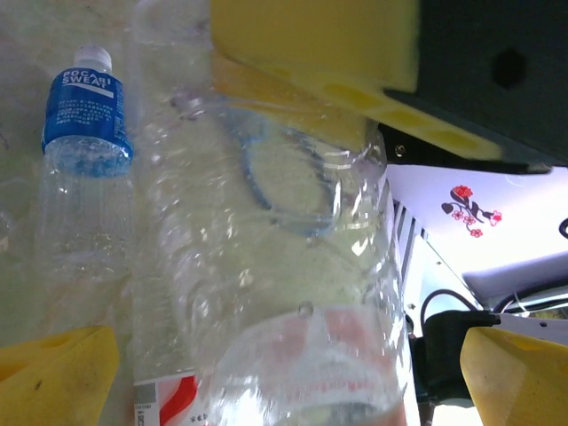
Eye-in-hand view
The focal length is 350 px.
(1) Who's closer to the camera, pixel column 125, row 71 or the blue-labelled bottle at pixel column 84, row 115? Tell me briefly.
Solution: The blue-labelled bottle at pixel column 84, row 115, it seems.
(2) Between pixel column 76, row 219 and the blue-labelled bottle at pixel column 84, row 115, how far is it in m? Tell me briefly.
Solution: roughly 0.085m
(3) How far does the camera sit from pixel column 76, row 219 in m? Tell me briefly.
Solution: The camera is 0.285m from pixel column 76, row 219.
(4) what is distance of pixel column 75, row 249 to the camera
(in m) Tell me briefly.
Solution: 0.276m from the camera.
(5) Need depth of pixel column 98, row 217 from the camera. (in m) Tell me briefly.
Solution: Roughly 0.298m.
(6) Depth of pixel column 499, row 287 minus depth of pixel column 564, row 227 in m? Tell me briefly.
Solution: Roughly 0.127m.
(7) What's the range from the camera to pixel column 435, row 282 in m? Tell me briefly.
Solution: Depth: 0.642m.
